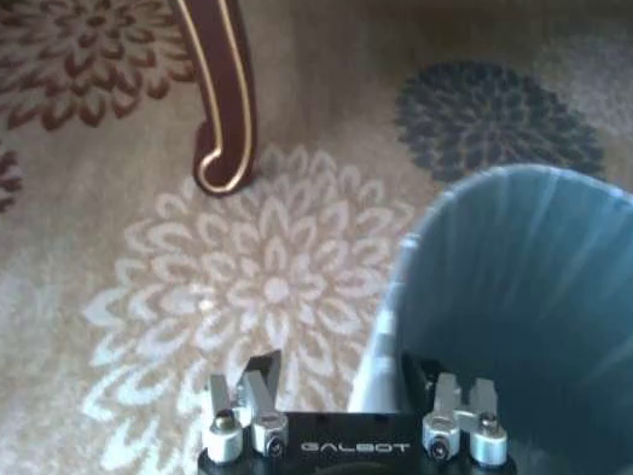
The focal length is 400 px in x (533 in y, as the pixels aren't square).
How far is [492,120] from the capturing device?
2.443 ft

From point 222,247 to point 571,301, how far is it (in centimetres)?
44.6

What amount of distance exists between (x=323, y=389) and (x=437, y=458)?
35.2 centimetres

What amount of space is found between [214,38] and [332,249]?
26.9 centimetres

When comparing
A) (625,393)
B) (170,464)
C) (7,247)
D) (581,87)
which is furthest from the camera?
(581,87)

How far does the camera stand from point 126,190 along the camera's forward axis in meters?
0.619

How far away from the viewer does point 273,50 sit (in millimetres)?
858

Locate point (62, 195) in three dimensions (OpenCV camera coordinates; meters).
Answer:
(-0.396, -0.050, 0.614)

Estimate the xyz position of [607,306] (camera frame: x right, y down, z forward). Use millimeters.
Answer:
(174, 31, 231)

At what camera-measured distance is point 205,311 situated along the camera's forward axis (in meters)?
0.519

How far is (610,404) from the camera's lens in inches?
9.22

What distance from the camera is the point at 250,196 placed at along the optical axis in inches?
24.70

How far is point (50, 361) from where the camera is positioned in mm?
473

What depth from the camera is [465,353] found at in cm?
26.6

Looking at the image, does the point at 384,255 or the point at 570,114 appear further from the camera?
the point at 570,114

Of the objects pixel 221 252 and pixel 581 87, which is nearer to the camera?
pixel 221 252

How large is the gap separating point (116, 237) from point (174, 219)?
0.082m

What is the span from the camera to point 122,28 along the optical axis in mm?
932

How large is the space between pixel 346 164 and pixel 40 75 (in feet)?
2.094

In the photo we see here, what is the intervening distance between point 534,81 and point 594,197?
707mm

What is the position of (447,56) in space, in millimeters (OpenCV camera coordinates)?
(294, -305, 874)

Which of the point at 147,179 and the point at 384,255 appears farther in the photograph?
the point at 147,179

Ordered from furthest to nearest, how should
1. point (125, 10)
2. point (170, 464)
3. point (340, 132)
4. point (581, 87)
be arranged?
point (125, 10), point (581, 87), point (340, 132), point (170, 464)
